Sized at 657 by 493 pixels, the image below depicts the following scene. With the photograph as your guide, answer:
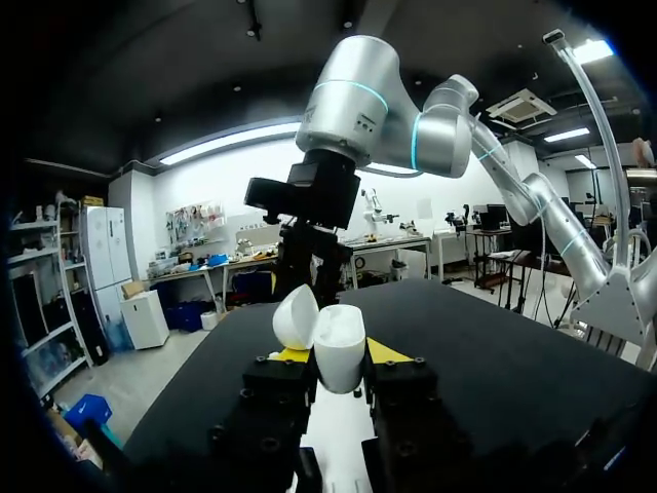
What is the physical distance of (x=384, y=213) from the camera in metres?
3.118

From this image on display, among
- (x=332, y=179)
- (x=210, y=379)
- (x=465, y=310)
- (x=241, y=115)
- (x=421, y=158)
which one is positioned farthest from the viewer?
(x=241, y=115)

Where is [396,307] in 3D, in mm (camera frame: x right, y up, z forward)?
(134, -123, 526)

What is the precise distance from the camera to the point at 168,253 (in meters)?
2.670

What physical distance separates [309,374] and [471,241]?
395.1 cm

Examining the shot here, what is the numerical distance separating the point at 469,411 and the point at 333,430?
0.509 ft

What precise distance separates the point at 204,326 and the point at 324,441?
272.9 centimetres

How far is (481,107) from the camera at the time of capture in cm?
229.6

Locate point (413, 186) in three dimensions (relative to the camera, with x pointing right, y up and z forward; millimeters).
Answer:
(1090, 1133, 3148)

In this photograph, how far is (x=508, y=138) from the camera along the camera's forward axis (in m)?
2.978

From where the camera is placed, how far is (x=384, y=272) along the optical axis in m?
3.252

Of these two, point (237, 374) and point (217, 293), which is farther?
point (217, 293)

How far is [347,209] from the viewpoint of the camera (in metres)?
0.228

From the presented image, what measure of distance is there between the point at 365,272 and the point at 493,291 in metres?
1.766

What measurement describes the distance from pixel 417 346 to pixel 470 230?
2858mm

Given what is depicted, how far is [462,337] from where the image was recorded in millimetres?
332

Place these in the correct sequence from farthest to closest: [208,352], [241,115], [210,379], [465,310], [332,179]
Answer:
[241,115]
[465,310]
[208,352]
[210,379]
[332,179]

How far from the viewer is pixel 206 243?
2.824 metres

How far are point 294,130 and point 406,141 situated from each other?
2.956m

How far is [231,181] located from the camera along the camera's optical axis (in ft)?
9.247

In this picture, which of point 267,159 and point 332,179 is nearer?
point 332,179

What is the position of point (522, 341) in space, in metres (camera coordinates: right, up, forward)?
(0.305, -0.142, 0.256)
